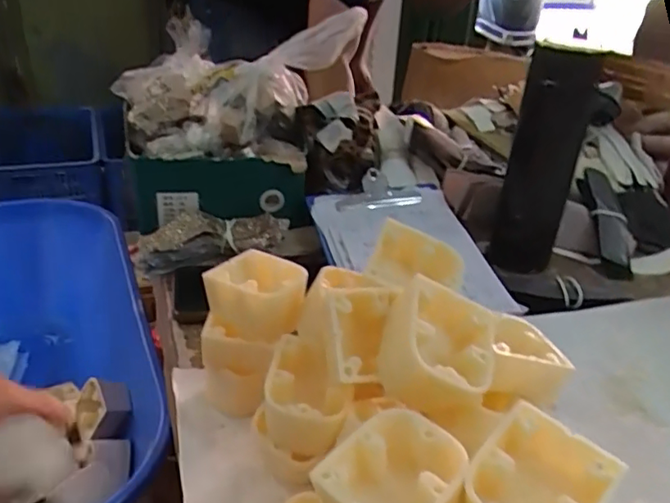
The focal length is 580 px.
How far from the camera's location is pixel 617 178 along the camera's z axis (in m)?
0.72

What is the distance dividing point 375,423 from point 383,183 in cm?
39.7

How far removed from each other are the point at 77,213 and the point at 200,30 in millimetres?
317

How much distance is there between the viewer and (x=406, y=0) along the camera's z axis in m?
2.65

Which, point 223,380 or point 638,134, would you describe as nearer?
point 223,380

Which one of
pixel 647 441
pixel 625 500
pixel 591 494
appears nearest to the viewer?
pixel 591 494

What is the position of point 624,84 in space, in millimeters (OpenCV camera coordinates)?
(399, -230, 800)

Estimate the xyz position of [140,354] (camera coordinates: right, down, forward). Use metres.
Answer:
(-0.284, 0.150, 0.846)

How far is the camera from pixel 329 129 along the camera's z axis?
0.64 metres

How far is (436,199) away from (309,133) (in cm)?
16.2

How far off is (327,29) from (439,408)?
49.3cm

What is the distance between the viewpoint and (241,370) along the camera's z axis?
38.2cm

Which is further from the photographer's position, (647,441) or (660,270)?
(660,270)

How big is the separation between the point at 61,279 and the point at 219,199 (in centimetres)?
38.5

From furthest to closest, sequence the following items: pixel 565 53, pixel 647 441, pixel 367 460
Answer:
pixel 565 53
pixel 647 441
pixel 367 460

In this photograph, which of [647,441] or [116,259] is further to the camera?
[116,259]

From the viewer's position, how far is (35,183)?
1762 mm

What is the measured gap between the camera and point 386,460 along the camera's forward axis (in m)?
0.26

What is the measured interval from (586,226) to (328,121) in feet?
1.04

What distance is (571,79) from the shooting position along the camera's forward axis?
1.698 feet

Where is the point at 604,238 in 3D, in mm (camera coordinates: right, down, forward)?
(298, -14, 639)

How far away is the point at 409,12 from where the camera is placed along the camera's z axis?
2745mm

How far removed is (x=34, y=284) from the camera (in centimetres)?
83.6
